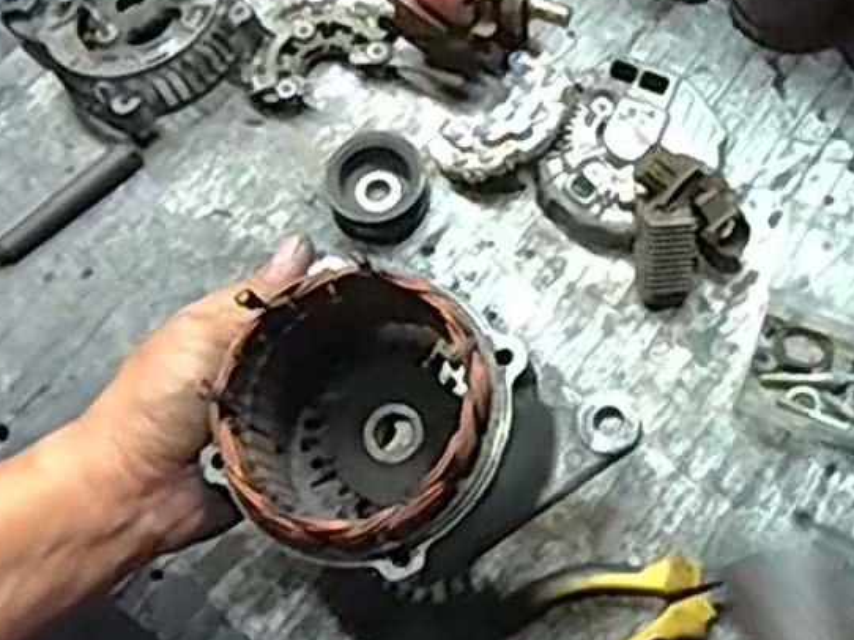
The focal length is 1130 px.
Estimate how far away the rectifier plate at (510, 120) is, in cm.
69.4
